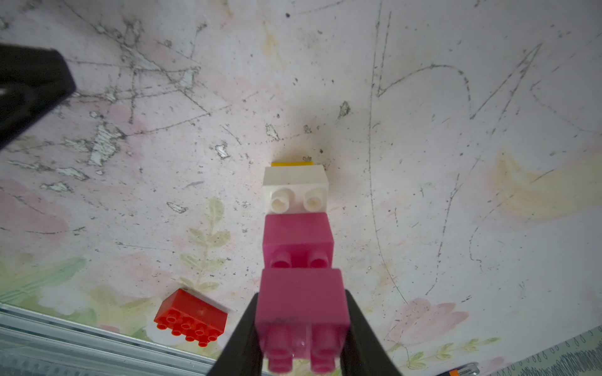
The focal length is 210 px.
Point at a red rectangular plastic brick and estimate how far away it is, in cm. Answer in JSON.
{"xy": [193, 319], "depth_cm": 21.3}
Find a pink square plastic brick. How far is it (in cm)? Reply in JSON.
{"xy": [298, 235], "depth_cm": 9.4}
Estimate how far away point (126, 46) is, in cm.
11.8
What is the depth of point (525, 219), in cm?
20.0
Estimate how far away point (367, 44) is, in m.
0.124
